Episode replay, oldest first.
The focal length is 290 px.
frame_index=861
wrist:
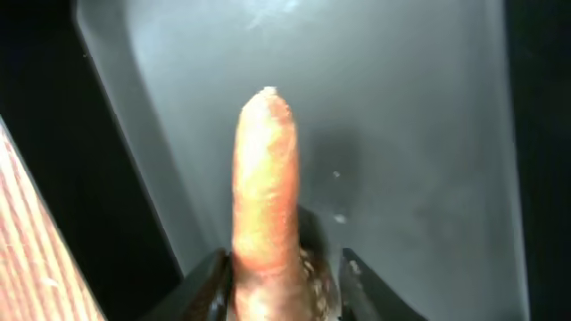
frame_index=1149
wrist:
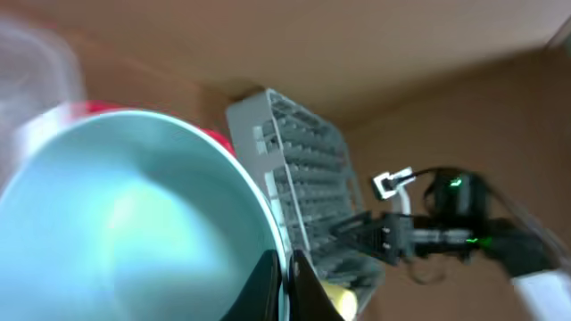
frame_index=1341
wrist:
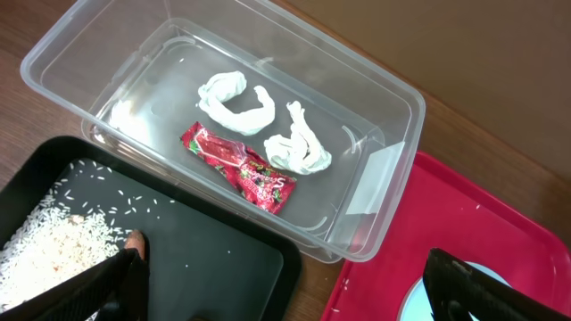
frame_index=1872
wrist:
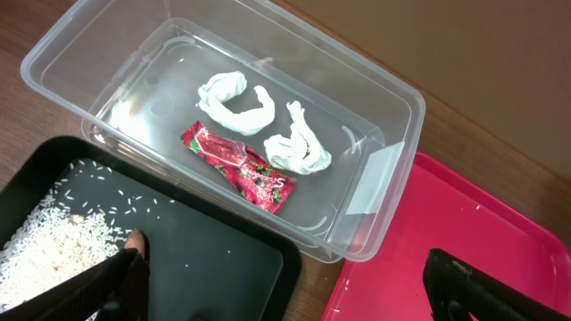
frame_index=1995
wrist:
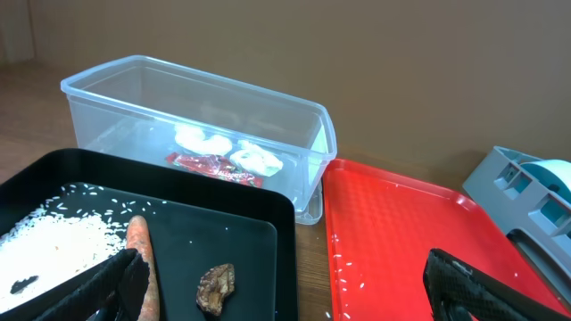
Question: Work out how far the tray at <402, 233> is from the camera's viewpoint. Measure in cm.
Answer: 41.4 cm

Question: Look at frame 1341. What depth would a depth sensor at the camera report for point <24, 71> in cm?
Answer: 21.4 cm

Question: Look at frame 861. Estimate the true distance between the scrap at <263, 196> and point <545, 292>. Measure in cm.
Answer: 16.3 cm

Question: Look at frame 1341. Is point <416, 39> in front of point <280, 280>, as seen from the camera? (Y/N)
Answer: N

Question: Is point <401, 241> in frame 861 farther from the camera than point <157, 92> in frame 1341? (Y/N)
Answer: N

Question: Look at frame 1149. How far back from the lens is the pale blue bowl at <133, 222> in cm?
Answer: 13.9 cm

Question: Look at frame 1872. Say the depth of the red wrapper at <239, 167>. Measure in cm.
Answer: 32.2 cm

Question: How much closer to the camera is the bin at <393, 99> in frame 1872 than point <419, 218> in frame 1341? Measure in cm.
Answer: 5.8 cm

